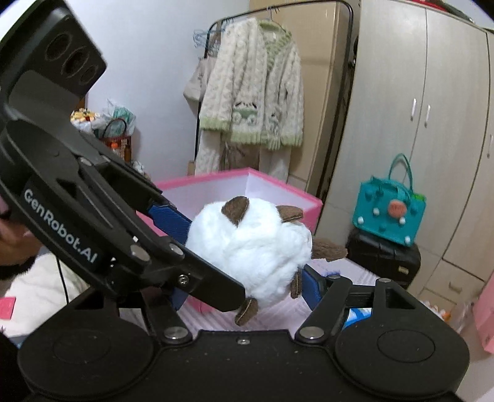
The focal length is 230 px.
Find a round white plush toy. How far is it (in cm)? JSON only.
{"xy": [256, 240], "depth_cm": 11.6}
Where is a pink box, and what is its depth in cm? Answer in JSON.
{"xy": [189, 193], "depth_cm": 44.1}
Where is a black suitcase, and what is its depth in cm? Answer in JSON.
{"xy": [386, 258], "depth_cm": 78.2}
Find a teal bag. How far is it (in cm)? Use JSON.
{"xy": [390, 211], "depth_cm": 76.0}
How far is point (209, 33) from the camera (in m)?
1.15
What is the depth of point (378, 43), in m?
0.71
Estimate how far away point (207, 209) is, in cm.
13.1
